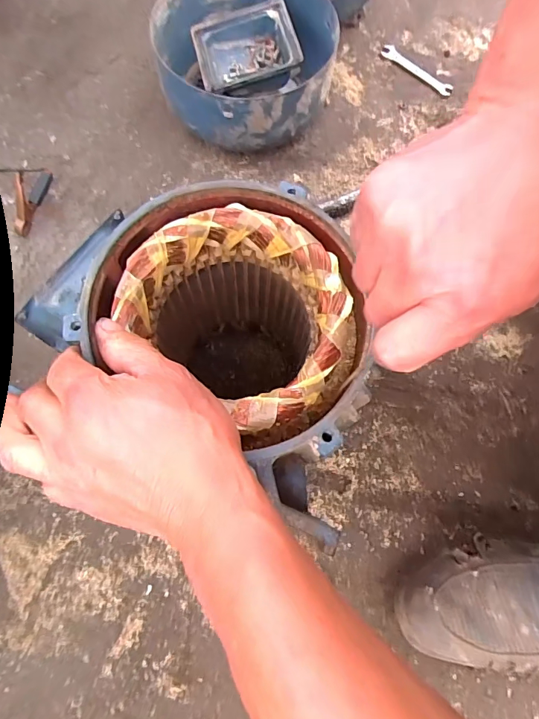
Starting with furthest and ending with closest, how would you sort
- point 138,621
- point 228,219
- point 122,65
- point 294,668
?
point 122,65
point 138,621
point 228,219
point 294,668

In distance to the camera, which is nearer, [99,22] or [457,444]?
[457,444]

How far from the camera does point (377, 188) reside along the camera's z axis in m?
0.188

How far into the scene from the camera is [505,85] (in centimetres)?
17.3

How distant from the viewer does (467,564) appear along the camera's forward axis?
1.305 ft

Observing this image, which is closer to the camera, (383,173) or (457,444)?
(383,173)

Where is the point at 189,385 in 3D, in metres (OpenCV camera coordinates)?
(-0.042, 0.014, 0.226)

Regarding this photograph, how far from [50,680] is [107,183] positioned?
0.535m

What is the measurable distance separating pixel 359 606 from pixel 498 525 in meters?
0.167

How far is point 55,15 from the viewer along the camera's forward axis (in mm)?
631

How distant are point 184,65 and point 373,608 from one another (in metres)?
0.682

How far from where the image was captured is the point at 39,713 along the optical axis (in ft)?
1.244

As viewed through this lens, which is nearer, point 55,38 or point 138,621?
point 138,621

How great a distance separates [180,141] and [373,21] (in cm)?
35.0

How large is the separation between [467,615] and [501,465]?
158 mm

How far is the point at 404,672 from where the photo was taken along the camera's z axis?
0.176m

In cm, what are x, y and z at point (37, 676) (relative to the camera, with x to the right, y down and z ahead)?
(-20.7, 28.3, 38.6)

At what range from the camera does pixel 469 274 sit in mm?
168

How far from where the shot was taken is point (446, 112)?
601 mm

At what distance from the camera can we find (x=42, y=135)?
563 millimetres

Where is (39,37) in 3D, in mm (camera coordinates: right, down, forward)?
(-330, -461, 619)

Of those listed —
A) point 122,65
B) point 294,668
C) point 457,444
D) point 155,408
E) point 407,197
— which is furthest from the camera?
point 122,65

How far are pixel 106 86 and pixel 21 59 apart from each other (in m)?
0.132
